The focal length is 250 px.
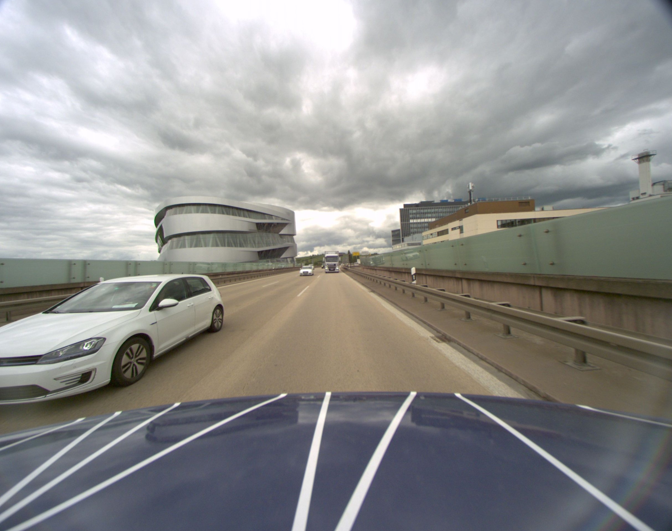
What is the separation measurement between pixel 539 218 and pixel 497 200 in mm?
11411

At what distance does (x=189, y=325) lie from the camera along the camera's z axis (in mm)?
4736

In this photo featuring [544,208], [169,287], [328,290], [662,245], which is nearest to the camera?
[662,245]

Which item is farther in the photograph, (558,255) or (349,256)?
(349,256)

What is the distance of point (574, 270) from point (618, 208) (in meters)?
98.4

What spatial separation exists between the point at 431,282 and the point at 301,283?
46.1ft

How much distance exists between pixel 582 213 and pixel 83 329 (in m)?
96.6

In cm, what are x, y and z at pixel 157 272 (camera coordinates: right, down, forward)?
(-1133, 42, 1559)

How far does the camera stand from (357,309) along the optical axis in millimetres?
9182

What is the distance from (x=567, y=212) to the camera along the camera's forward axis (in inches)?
2719

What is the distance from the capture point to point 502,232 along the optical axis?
68028mm

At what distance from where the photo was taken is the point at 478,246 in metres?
7.09

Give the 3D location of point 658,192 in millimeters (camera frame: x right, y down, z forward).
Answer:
(97845, -22239, 79624)

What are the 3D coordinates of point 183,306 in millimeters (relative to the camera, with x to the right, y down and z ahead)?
(-2916, 792, 4702)

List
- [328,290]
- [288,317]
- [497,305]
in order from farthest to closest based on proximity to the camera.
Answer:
[328,290], [288,317], [497,305]

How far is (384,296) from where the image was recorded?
1176 centimetres

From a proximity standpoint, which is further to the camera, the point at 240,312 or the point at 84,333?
the point at 240,312

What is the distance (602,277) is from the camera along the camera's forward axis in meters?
3.96

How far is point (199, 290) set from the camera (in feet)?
18.3

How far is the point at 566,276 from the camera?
4.54 meters

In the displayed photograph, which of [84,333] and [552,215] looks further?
[552,215]

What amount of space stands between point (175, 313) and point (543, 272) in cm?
676

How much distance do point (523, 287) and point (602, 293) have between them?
1.53m
